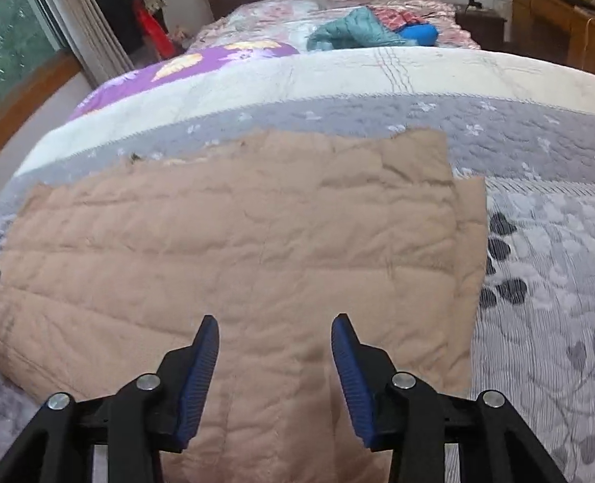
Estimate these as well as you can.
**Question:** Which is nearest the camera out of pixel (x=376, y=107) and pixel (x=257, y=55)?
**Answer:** Pixel (x=376, y=107).

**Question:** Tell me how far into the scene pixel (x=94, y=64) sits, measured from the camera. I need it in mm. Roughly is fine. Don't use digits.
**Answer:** One thousand three hundred forty-six millimetres.

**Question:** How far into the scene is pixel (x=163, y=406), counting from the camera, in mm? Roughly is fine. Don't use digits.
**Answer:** Sixty-five millimetres.

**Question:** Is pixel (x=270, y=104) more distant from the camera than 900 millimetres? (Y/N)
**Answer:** N.

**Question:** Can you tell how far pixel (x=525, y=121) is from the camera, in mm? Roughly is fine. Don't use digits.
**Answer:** Two hundred seventy-six millimetres.

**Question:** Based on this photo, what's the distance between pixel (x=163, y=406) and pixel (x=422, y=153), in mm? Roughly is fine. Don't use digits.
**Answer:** Two hundred seven millimetres.

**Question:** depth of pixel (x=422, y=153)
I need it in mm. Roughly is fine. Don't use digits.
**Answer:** One hundred ninety-eight millimetres.

